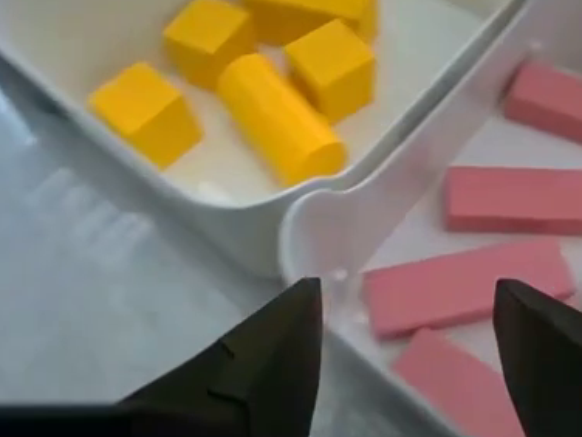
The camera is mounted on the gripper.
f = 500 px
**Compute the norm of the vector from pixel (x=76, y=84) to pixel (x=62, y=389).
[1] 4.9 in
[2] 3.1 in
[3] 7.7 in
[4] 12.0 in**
[1]

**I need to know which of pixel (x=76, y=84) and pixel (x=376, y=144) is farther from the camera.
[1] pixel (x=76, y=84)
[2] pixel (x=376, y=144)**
[1]

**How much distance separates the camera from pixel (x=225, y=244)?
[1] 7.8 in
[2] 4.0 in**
[1]

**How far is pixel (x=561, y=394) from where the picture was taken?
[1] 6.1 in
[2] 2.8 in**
[2]

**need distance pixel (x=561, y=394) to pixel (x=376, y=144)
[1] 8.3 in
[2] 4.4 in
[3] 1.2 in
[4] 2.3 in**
[2]

